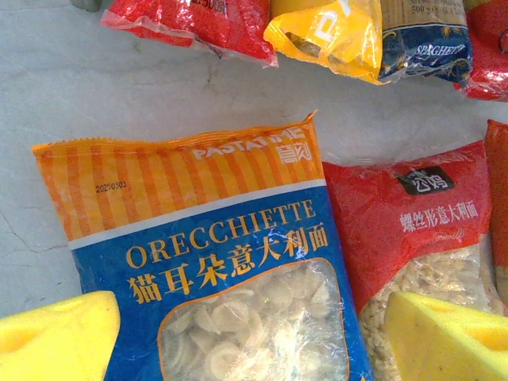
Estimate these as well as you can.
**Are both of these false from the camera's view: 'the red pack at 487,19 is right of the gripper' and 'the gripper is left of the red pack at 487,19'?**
No

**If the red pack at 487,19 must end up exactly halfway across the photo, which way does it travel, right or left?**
Left

